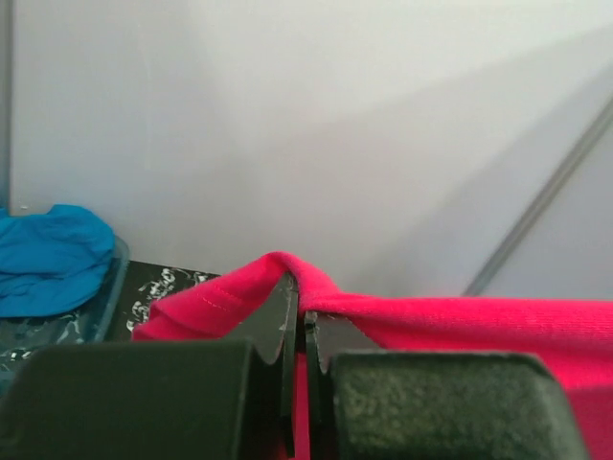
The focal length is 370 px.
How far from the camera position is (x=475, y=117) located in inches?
32.10

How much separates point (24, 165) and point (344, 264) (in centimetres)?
71.4

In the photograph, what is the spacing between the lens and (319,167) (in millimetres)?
801

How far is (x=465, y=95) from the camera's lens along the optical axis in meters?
0.780

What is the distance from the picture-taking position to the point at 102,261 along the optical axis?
2.385ft

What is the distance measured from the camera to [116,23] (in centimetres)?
57.6

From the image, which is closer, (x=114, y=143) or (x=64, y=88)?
(x=64, y=88)

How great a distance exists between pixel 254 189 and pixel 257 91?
0.663ft

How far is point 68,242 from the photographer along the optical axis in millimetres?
698

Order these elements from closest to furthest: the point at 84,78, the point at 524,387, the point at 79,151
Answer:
the point at 524,387, the point at 84,78, the point at 79,151

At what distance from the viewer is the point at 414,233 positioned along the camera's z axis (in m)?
0.972

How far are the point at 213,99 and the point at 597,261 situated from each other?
0.904 meters

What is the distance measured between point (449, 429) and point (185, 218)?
2.673 feet

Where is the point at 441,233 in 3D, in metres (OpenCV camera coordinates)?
(0.355, -0.001, 0.995)

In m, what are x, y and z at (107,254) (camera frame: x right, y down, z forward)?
(-0.392, 0.041, 0.727)

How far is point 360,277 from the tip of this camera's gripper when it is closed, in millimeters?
893

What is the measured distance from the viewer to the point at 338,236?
92.2 cm

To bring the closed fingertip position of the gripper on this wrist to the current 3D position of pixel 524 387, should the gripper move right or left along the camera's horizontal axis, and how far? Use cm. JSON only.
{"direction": "right", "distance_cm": 2.0}

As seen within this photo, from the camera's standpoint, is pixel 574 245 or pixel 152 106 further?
pixel 574 245

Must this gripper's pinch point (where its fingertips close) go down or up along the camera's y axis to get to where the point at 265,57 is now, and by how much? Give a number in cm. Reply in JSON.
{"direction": "up", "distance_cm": 32.9}

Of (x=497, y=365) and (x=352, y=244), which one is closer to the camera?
(x=497, y=365)

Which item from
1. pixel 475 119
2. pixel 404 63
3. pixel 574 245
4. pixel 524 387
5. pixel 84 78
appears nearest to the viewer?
pixel 524 387

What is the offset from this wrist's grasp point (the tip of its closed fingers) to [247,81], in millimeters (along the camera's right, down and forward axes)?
(-107, -292, 521)

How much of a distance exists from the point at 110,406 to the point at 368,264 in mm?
989

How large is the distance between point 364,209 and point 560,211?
51.1cm

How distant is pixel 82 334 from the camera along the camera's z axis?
0.632m

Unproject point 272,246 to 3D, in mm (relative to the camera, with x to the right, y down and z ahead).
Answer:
(-85, 31, 895)
